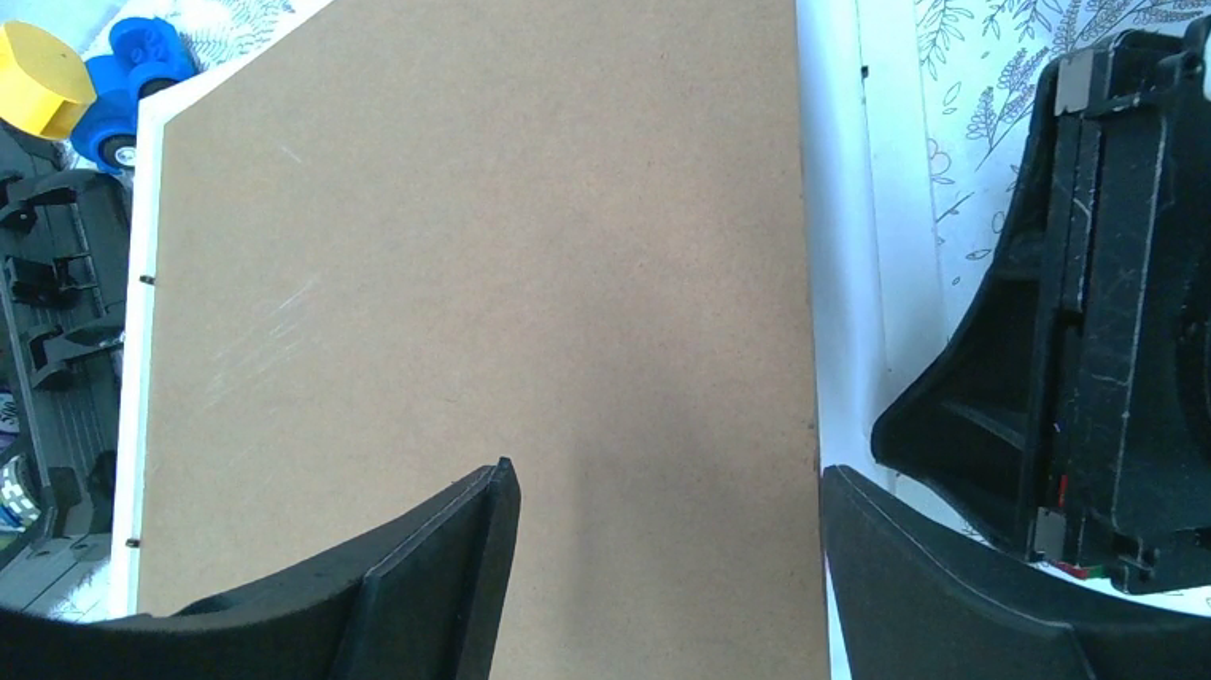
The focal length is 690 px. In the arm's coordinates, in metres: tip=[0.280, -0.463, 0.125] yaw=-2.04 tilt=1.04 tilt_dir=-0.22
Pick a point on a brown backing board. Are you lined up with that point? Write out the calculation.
Brown backing board: pixel (479, 272)
Where the gripper would land if it went straight down: (768, 471)
Gap right in the image ≈ -0.119 m
Gap up in the image ≈ 0.081 m
Image right, in the arm's axes = (cos(yaw), sin(yaw)) = (cos(-2.04), sin(-2.04)) = (-0.452, -0.892)
Image up, in the arm's axes = (-sin(yaw), cos(yaw)) = (0.892, -0.452)
Move = gap right · image right + gap up · image up = -0.119 · (-0.452, -0.892) + 0.081 · (0.892, -0.452) = (0.126, 0.070) m
Target = tip + move = (0.280, -0.463) + (0.126, 0.070) = (0.406, -0.393) m
Length of the move = √(0.126² + 0.070²) = 0.144 m
Lined up (within 0.02 m)? 0.144 ≥ 0.02, so no
